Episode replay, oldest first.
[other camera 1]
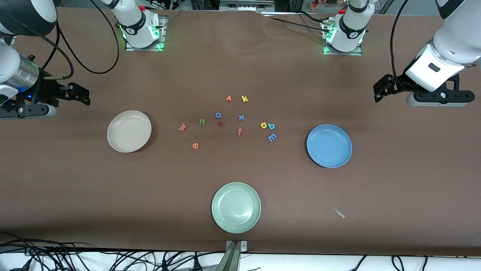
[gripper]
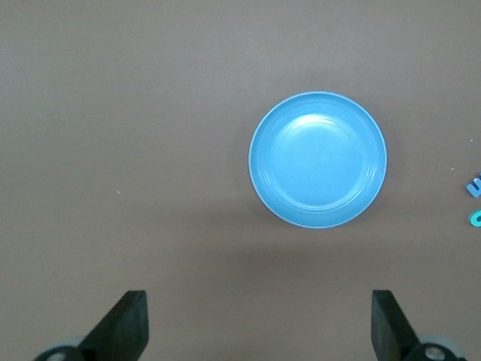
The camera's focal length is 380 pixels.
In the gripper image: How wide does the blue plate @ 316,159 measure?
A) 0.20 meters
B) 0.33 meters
A
